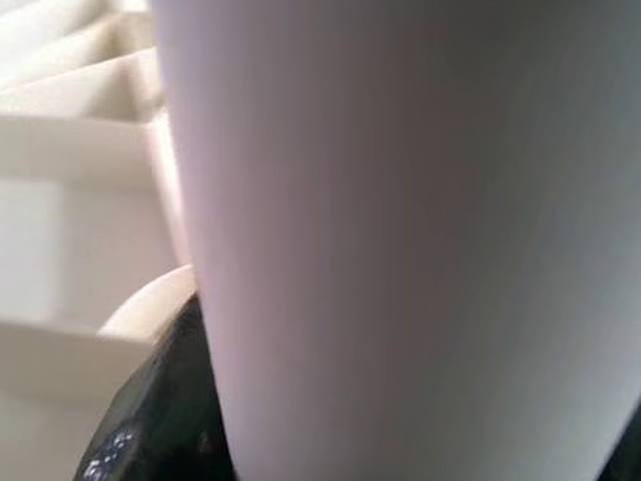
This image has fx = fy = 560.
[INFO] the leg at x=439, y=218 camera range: 5 cm.
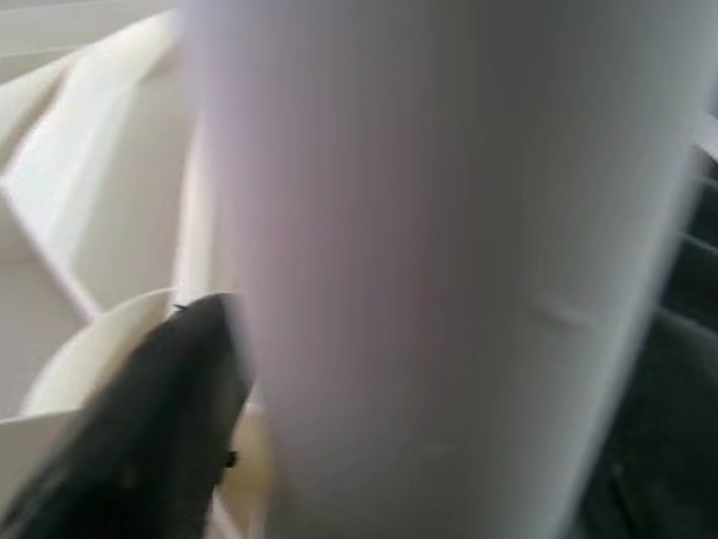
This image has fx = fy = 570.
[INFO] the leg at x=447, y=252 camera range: 5 cm.
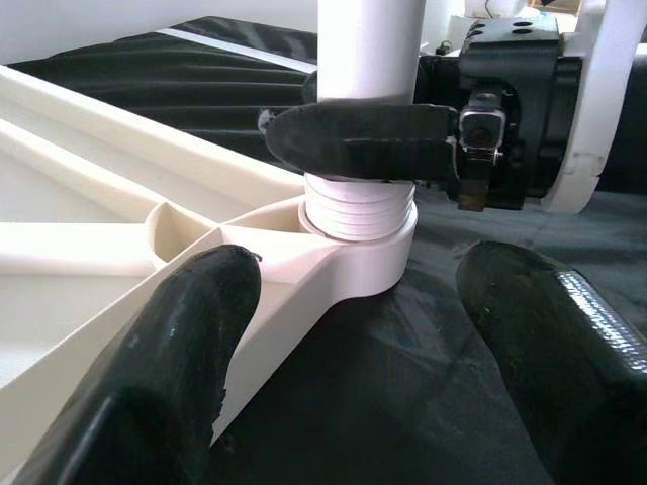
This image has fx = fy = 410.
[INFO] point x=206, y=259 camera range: 9 cm.
